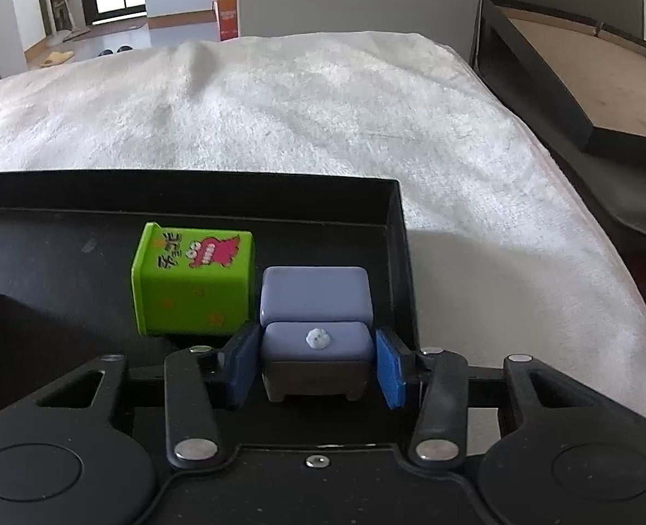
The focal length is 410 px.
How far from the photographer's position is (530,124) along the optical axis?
397mm

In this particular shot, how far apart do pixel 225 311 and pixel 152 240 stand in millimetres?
42

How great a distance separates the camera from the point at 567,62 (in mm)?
411

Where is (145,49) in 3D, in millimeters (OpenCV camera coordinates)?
(-258, -304, 494)

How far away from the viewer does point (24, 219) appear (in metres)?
0.23

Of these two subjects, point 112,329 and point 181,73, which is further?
point 181,73

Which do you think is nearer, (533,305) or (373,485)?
(373,485)

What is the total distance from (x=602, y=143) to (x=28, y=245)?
18.65 inches

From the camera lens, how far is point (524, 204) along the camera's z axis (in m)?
0.24

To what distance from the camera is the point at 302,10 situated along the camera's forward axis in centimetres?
119.2

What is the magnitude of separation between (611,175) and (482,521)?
0.37m

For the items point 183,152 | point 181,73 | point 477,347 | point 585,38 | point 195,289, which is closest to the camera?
point 195,289

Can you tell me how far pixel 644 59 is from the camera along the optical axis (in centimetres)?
48.1

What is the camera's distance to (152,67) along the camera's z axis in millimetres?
443

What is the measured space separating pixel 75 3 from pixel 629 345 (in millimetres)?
3390

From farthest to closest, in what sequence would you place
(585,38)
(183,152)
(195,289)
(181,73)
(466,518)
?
(585,38) → (181,73) → (183,152) → (195,289) → (466,518)

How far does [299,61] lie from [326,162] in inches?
8.24

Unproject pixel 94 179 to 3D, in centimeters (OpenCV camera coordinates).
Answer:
(-13.9, -4.8, 21.9)

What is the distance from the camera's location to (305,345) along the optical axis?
12.0 cm

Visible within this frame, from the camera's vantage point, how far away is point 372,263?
0.692 ft

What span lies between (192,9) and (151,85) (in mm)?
2223

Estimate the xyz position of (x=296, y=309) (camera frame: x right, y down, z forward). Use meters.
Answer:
(-0.008, 0.015, 0.127)
